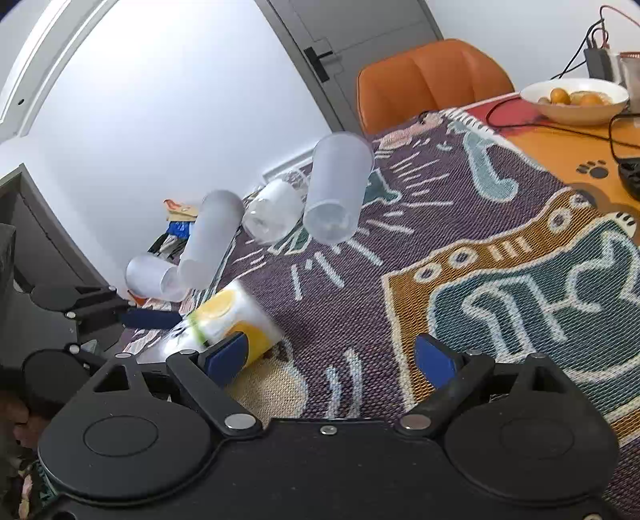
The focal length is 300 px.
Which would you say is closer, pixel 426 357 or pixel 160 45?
pixel 426 357

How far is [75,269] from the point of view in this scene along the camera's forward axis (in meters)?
2.023

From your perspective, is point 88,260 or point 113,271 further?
point 113,271

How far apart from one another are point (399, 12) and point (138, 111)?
1.768 m

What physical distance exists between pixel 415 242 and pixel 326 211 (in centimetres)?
9.4

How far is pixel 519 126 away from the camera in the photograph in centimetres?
34.6

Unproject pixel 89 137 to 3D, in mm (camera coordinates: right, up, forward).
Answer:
(-1839, 976, 1579)

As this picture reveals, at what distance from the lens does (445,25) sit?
1133 millimetres

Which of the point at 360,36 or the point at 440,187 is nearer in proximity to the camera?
the point at 440,187

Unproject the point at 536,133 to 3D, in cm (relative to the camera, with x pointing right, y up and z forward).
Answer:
(28.8, 18.3, 31.2)

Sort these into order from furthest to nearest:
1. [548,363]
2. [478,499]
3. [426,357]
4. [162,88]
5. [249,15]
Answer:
[162,88]
[249,15]
[426,357]
[548,363]
[478,499]

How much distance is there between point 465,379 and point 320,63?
178.6 centimetres

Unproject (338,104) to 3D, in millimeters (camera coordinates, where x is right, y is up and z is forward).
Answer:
(56, 933, 1563)

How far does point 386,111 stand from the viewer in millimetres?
731

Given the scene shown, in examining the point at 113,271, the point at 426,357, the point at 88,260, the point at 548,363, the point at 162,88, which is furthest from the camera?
the point at 113,271

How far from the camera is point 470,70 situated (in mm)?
654

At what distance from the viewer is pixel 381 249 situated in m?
0.270

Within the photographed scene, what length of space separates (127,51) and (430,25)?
1933mm

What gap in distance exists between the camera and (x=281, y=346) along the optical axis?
0.237 metres

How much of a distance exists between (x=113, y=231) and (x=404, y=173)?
2.592 m

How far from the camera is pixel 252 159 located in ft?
5.870

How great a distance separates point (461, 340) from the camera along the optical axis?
0.161 meters

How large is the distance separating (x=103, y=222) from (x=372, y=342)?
2711mm
